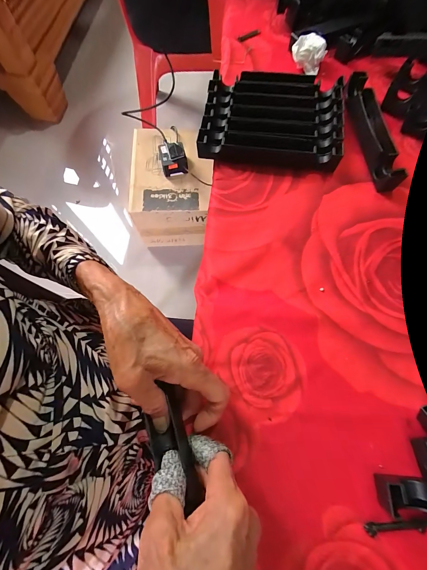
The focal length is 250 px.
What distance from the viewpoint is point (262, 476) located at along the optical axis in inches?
9.28

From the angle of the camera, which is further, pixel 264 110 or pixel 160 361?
pixel 264 110

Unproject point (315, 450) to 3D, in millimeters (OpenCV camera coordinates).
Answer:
(97, 158, 242)

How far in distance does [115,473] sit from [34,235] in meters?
0.24

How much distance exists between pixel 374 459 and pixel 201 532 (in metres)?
0.19

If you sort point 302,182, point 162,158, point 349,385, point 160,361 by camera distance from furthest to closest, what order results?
1. point 162,158
2. point 302,182
3. point 349,385
4. point 160,361

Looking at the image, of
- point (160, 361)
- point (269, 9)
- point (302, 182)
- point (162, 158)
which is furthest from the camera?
point (162, 158)

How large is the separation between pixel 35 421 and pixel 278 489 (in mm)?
219

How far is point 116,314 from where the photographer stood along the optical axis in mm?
204

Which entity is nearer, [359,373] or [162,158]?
[359,373]

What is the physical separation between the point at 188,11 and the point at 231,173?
0.68 meters

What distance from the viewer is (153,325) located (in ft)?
0.69

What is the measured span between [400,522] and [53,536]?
0.29 m

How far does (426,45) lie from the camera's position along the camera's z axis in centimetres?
41.9

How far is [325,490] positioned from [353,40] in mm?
685

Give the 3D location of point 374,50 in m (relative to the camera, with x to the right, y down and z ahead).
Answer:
(0.285, -0.415, 0.447)

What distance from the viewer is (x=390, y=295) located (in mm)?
305

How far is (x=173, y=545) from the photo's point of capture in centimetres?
14.1

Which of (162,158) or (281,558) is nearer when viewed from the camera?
(281,558)

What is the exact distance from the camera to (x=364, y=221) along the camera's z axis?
341 millimetres

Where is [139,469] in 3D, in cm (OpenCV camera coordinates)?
(-7.5, 18.5, 25.4)

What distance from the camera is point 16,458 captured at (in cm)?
18.4

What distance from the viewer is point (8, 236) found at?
26.1 centimetres
